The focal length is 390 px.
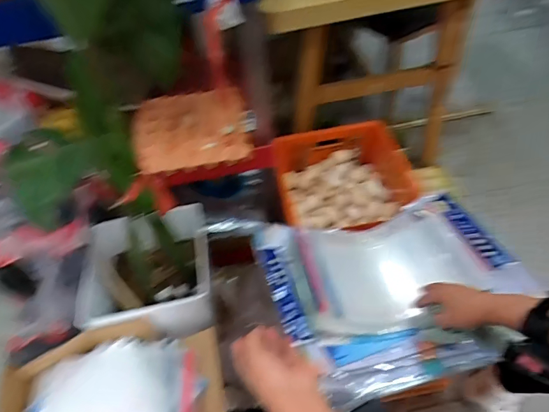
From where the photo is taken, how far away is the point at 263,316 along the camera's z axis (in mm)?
975

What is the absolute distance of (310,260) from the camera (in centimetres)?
78.6

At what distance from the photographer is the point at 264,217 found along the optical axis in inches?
45.47

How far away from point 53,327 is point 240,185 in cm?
63.9

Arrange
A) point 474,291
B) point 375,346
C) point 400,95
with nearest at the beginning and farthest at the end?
1. point 474,291
2. point 375,346
3. point 400,95

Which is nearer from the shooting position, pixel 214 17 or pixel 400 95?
pixel 214 17

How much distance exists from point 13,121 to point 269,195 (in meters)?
0.649

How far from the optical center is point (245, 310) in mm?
1061

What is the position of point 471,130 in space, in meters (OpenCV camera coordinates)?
(0.701, -0.269, 1.423)

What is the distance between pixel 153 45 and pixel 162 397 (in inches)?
27.48

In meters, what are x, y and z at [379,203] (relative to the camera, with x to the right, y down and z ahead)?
(0.272, -0.008, 1.034)

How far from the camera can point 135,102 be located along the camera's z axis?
969mm

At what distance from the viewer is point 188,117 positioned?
979 mm

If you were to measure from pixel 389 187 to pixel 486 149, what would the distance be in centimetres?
54.1

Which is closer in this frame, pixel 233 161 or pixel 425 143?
pixel 233 161

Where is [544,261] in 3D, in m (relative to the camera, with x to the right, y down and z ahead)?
(0.792, 0.162, 1.181)

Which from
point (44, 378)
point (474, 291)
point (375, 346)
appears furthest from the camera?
point (44, 378)

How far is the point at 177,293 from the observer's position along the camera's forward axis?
3.043 ft

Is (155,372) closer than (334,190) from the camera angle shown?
Yes

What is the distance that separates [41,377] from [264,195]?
67.6cm

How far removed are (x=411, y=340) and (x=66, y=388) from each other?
649 mm

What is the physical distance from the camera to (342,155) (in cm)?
114.2

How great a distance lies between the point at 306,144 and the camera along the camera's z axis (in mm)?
1091
